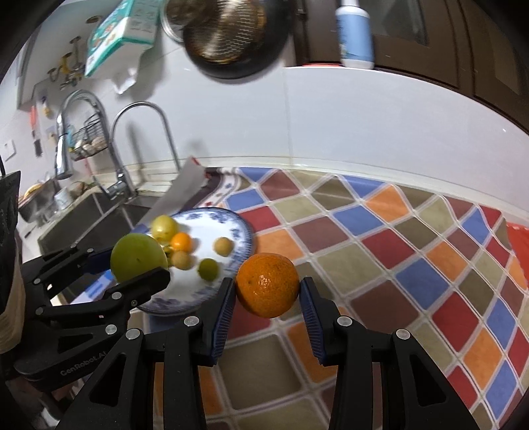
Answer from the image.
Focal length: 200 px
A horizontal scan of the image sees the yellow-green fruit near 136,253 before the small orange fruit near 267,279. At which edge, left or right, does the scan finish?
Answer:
right
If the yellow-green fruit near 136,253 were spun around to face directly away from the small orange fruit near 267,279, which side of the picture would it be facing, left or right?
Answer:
left
